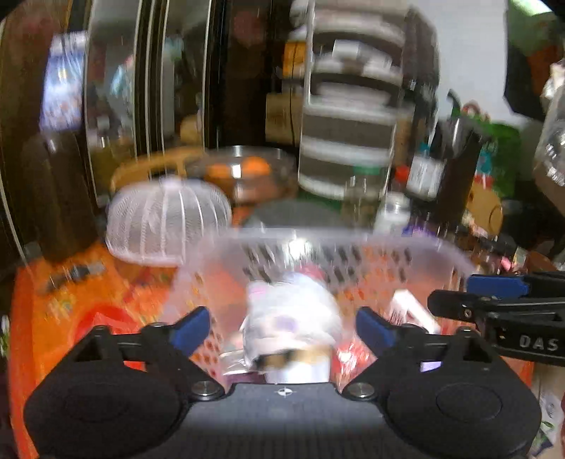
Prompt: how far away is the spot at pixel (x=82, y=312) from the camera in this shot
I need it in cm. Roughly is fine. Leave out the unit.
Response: 30

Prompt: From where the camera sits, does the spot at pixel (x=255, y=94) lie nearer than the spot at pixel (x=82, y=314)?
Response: No

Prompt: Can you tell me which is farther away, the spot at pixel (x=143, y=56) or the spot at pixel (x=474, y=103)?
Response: spot at pixel (x=474, y=103)

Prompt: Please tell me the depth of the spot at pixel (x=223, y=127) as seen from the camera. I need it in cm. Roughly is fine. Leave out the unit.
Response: 111

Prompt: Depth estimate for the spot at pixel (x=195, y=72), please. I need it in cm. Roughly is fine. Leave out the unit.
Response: 88

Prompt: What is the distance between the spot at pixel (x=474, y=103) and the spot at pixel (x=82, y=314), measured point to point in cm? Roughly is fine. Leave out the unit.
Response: 151

